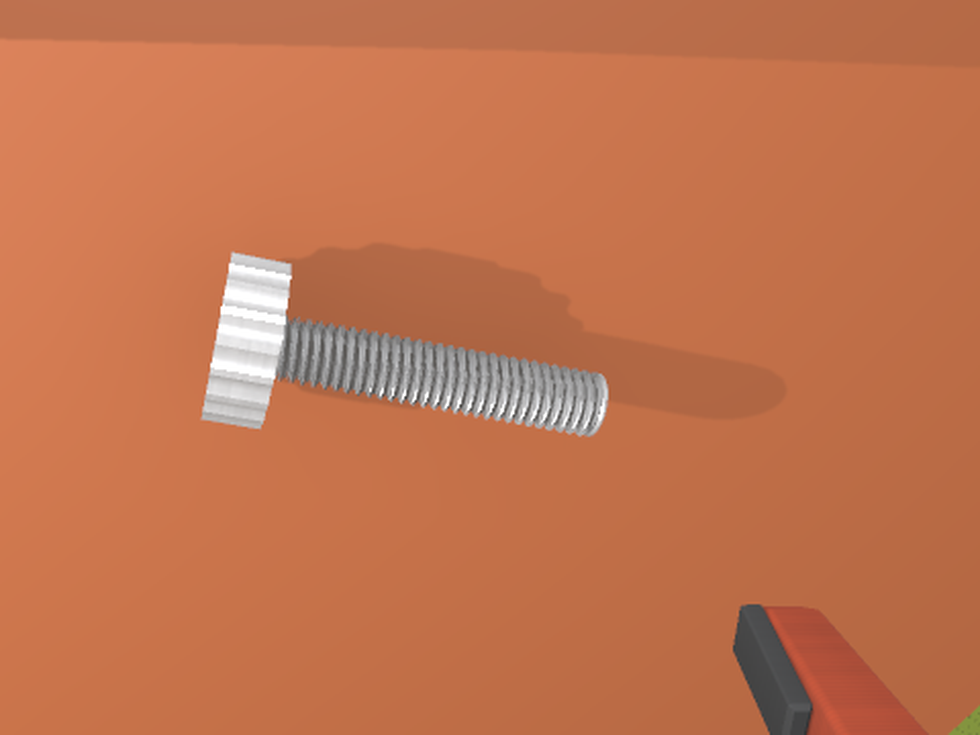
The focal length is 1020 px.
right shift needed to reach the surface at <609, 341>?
yes
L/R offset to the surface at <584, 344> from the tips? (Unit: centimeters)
right 6
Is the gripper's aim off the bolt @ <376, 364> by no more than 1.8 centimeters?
no
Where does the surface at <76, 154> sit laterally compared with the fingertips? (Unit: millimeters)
left 61
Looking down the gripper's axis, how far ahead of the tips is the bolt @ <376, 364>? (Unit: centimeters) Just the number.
12
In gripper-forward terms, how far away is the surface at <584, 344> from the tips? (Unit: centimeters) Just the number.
15
